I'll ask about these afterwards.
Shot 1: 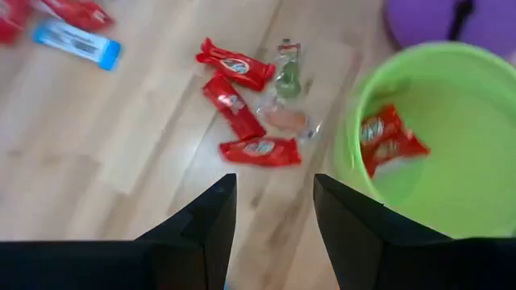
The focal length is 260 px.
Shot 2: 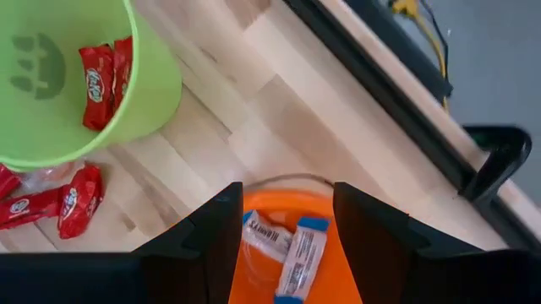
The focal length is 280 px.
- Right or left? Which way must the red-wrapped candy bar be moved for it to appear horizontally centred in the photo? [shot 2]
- right
